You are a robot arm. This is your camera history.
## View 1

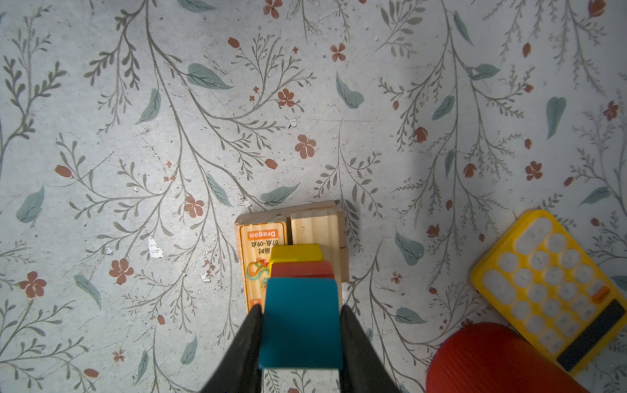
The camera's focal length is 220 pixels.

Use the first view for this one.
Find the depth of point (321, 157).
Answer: Around 0.17 metres
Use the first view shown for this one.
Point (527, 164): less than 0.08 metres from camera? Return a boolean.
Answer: False
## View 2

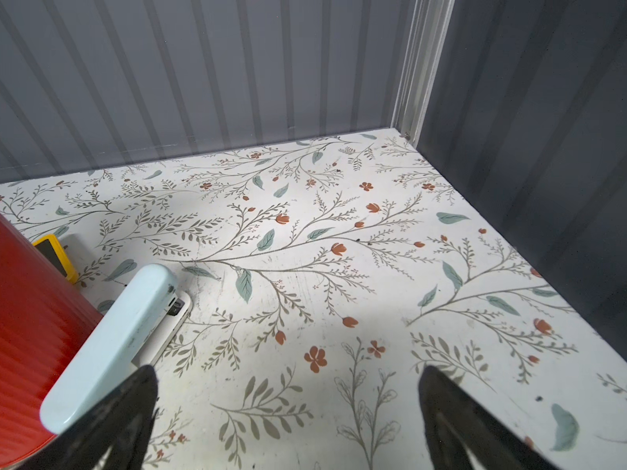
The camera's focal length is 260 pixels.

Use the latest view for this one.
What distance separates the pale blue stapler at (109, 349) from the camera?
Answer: Around 0.16 metres
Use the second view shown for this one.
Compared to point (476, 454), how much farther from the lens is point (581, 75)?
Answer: Around 0.17 metres
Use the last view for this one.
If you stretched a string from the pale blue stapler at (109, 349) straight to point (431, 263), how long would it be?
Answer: Around 0.27 metres
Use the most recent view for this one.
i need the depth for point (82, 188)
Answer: Around 0.35 metres
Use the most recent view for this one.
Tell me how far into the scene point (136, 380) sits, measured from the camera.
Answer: Around 0.08 metres
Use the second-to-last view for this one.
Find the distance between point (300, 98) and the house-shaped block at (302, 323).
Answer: Around 0.14 metres
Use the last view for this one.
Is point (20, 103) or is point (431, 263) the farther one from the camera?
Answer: Point (20, 103)
